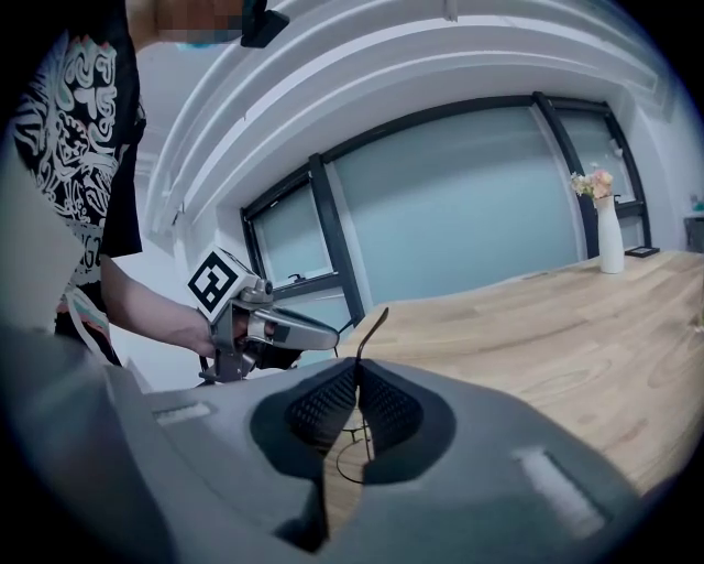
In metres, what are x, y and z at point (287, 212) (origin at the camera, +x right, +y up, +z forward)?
(-0.494, 0.496, 1.156)

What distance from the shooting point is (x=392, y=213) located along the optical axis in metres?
0.905

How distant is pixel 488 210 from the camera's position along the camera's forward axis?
71.4 centimetres

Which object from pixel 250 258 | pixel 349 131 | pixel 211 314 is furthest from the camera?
pixel 250 258

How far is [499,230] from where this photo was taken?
28.07 inches

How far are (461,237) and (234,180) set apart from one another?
5.217 feet

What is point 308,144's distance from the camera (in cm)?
91.6

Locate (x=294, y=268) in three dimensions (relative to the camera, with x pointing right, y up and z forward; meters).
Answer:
(-0.455, 0.076, 1.236)

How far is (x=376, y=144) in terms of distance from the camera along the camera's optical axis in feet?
2.744

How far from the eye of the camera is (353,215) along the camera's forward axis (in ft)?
3.240

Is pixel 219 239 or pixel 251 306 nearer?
pixel 251 306

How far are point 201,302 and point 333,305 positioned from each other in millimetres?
1007

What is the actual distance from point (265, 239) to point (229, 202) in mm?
519

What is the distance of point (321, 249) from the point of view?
3.644 ft

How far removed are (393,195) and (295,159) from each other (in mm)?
750

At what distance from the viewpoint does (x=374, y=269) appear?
101.5cm

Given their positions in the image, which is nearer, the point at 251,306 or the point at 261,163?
the point at 251,306
